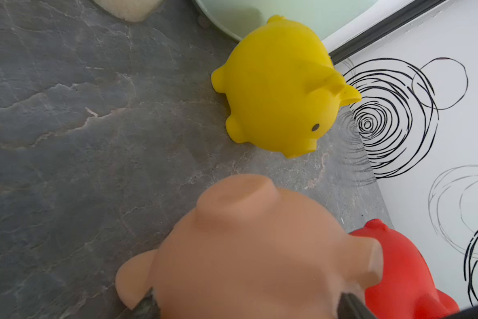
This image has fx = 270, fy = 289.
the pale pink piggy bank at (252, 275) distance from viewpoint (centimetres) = 9.2
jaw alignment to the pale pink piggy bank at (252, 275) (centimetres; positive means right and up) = [0.1, 1.1]
